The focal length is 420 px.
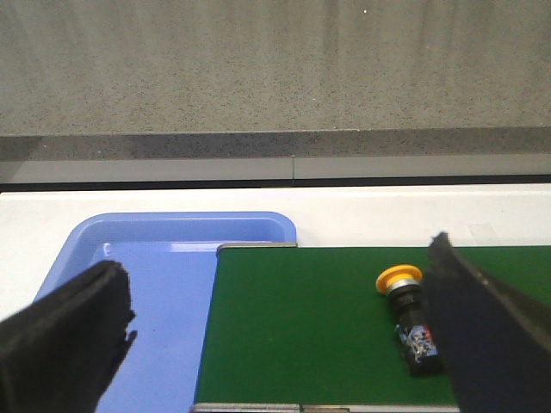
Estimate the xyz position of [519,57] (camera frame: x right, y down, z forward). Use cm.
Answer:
(37.7, -20.2, 66.0)

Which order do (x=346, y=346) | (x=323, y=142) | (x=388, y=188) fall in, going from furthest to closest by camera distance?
(x=388, y=188) → (x=323, y=142) → (x=346, y=346)

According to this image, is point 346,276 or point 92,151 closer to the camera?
point 346,276

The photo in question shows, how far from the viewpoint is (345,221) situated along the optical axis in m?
0.533

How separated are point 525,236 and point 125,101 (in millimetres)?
546

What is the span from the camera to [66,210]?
56.8 cm

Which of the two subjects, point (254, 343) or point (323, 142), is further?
point (323, 142)

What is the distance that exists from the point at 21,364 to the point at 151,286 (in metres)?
0.422

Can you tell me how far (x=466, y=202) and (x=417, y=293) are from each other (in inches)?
10.11

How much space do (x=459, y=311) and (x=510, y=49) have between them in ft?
2.389

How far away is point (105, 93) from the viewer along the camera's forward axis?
24.31 inches

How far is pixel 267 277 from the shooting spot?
388 millimetres

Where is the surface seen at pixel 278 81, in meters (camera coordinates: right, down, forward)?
(0.003, -0.159, 0.631)

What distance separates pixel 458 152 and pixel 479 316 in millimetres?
514

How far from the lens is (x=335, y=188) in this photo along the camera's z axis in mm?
584

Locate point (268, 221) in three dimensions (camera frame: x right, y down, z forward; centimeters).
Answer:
(-1.0, 4.0, 49.8)

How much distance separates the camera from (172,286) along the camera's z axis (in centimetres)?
46.4

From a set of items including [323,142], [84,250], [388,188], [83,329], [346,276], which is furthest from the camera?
[388,188]

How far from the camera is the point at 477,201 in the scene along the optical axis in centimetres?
55.2

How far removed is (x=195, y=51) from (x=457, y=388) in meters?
0.715

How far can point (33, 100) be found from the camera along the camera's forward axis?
611 millimetres

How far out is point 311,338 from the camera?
1.113ft

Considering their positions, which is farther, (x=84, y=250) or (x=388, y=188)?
(x=388, y=188)
